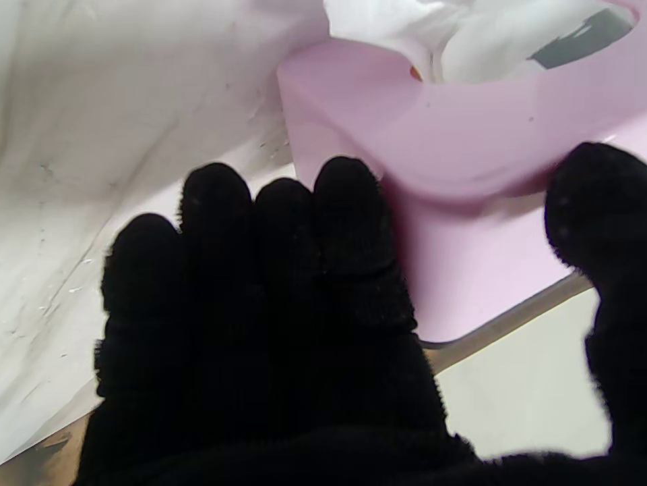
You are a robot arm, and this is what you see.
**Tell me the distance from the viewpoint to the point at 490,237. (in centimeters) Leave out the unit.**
11.1

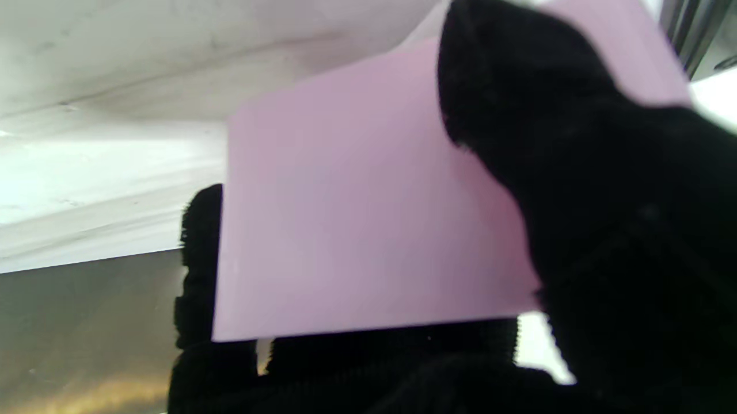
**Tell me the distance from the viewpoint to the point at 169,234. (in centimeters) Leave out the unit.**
31.6

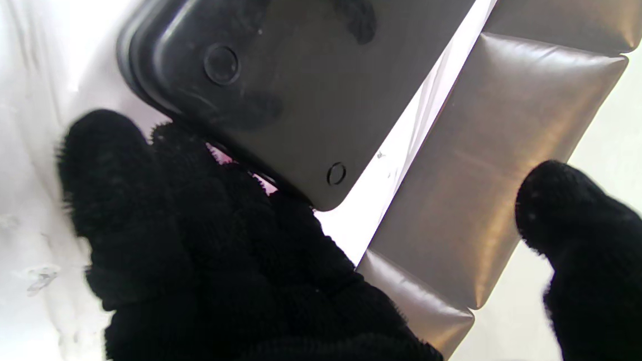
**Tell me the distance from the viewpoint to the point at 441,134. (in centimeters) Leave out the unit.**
48.2

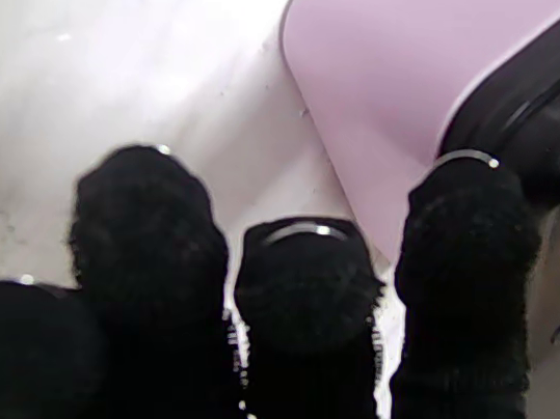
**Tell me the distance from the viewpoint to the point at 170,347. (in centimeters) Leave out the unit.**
6.9

